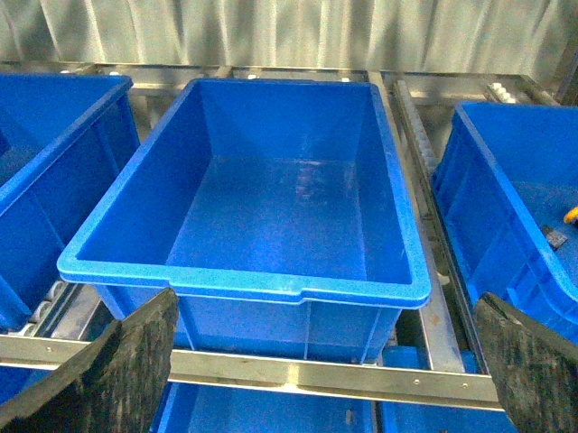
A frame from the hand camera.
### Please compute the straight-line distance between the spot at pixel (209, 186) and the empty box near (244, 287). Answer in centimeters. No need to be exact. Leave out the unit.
43

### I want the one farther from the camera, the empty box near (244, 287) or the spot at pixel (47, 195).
spot at pixel (47, 195)

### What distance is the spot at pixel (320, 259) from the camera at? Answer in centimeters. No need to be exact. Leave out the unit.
56

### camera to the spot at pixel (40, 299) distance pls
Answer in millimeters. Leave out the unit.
483

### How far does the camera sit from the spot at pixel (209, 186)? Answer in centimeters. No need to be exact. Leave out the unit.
71

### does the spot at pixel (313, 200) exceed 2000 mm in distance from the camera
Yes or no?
No.

